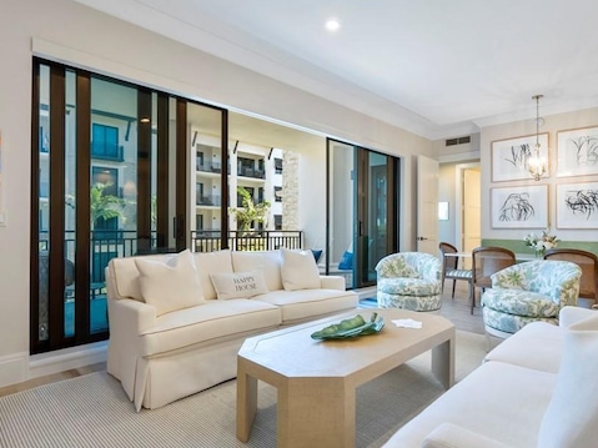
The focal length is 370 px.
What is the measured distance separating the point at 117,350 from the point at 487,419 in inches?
92.2

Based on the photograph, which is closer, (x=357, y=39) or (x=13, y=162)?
(x=13, y=162)

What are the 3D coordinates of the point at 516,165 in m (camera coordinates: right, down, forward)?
(3.39, -0.91, 5.56)

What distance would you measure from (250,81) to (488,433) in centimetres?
379

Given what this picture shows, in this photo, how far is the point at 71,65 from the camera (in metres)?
2.98

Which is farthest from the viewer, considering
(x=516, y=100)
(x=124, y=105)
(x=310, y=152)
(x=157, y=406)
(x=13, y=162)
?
(x=310, y=152)

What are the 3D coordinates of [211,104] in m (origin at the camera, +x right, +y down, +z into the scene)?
(-0.86, -1.20, 3.79)

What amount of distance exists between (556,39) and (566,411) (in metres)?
3.93

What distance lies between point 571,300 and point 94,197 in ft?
13.1

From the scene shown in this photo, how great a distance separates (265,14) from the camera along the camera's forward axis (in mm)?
3269

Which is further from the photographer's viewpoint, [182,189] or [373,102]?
[373,102]

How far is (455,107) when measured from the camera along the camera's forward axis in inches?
217

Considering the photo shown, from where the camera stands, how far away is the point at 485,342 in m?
3.40

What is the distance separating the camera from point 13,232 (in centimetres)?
269

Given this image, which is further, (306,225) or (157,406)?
(306,225)

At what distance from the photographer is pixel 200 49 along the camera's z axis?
11.8 ft

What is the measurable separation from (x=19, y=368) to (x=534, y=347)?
330 cm

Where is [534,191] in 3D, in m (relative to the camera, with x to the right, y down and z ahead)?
(3.57, -0.49, 5.36)

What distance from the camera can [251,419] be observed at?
6.40 ft

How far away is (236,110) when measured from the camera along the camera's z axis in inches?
156

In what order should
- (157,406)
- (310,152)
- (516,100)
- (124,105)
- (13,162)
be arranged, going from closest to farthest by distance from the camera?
1. (157,406)
2. (13,162)
3. (124,105)
4. (516,100)
5. (310,152)

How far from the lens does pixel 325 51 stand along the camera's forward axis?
3.90m

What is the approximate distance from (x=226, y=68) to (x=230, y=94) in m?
0.26
